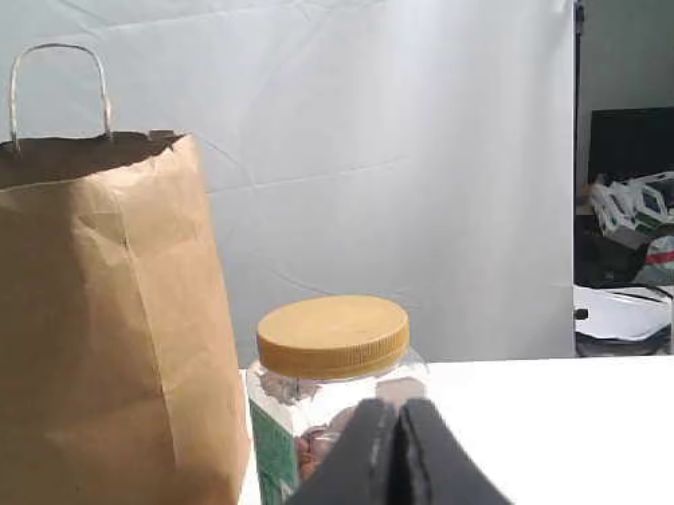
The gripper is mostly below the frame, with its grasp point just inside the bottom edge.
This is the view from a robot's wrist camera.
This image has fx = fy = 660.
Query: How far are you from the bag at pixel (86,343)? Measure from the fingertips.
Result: 30.8 centimetres
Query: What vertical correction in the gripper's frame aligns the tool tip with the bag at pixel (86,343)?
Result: 8.4 centimetres down
